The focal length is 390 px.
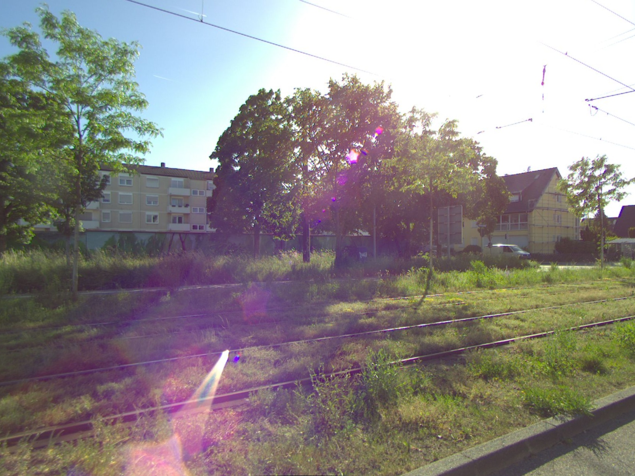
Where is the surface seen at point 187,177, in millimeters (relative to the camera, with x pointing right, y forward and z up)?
(-21980, 65426, 9923)

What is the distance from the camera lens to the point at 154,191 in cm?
6331

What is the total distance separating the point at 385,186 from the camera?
24191 millimetres

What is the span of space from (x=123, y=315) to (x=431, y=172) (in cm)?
1089

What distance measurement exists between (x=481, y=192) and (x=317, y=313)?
3315cm

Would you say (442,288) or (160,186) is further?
(160,186)

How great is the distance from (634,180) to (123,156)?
2429cm

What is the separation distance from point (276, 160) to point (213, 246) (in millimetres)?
9493

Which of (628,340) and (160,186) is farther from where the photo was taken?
(160,186)

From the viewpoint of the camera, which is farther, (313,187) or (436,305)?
(313,187)

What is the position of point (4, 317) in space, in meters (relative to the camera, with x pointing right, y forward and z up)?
(-5.98, 7.23, -1.47)

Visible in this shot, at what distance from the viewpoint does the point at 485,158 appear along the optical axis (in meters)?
39.4

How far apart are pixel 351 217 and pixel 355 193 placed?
185cm

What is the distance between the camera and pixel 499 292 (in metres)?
12.0

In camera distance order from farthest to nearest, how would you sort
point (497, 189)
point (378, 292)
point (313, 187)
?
point (497, 189), point (313, 187), point (378, 292)

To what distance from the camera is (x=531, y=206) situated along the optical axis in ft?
160

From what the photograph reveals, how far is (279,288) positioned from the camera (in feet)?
37.6

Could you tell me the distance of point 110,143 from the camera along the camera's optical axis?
320 inches

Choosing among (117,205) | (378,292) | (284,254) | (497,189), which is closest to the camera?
(378,292)

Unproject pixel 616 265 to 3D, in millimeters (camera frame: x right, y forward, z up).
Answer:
(16131, 21681, -1428)

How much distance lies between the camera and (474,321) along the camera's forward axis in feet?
24.7

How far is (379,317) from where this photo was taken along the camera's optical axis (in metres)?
7.75

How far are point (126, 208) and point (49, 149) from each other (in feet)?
194
